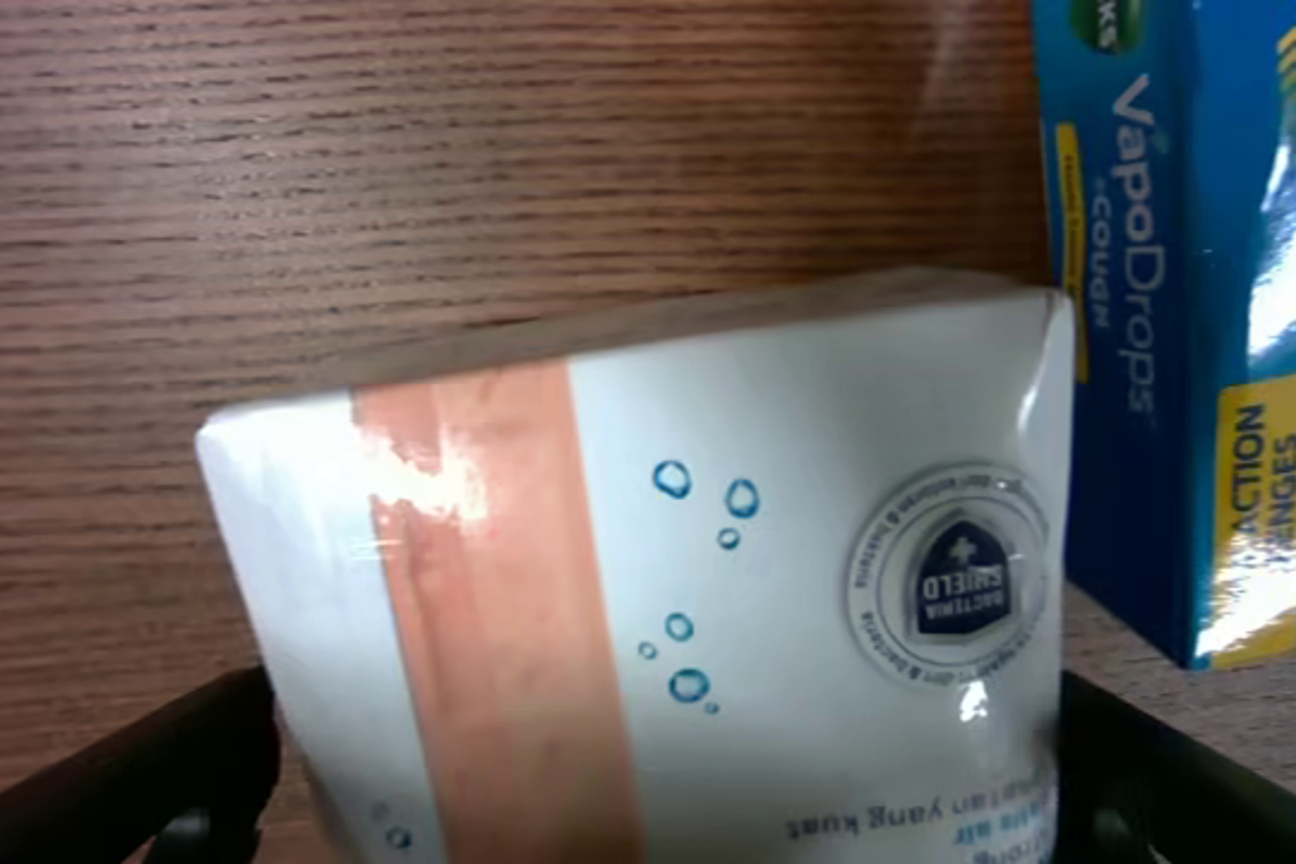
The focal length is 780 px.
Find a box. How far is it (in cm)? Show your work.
Pixel: (646, 574)
Opposite edges: (236, 567), (1059, 567)
Size in the image = 1059 - 236 = 823 px
True size ≈ 7.6 cm
Distance = focal length * true size / size in the image = 780 * 7.6 / 823 = 7.2 cm
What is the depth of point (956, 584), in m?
0.07
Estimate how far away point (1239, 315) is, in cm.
7.8
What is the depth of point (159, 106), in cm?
10.1
